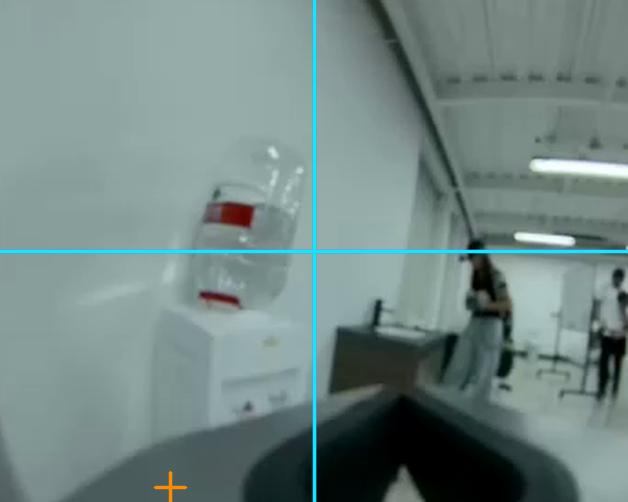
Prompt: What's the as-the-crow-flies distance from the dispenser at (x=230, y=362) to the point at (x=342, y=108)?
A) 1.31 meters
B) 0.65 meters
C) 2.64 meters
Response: A

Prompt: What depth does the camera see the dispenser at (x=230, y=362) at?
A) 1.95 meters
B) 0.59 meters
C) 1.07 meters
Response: B

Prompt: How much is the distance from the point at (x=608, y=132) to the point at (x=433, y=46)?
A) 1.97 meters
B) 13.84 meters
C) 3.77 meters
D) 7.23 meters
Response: A

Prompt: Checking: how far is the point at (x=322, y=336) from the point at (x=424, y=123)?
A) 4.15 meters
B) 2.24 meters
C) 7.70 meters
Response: B

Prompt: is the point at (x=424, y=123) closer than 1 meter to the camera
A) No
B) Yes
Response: A

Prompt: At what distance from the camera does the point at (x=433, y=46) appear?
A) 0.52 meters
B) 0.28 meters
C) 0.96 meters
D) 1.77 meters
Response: D

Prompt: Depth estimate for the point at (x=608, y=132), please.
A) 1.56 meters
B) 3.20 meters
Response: A

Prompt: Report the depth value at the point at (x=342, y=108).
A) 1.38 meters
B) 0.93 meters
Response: A

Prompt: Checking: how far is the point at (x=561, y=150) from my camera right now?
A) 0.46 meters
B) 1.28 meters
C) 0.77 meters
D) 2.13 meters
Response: D

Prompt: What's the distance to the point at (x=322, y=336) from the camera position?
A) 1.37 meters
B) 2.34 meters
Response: A

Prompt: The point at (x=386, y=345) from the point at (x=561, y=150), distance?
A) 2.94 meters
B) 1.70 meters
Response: A

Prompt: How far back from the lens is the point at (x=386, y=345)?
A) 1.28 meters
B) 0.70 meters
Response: A

